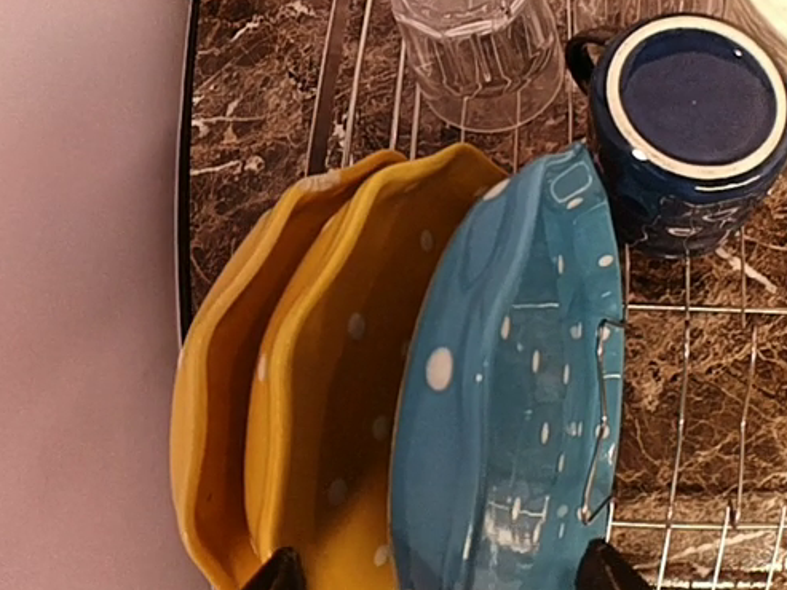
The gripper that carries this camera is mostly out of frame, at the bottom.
[INFO] the dish rack @ (x=763, y=439) forward offset from the fingertips along the tool axis: 13.1 cm
[INFO] L/R offset from the jaws to the dish rack @ (x=763, y=439): 17.5 cm to the right
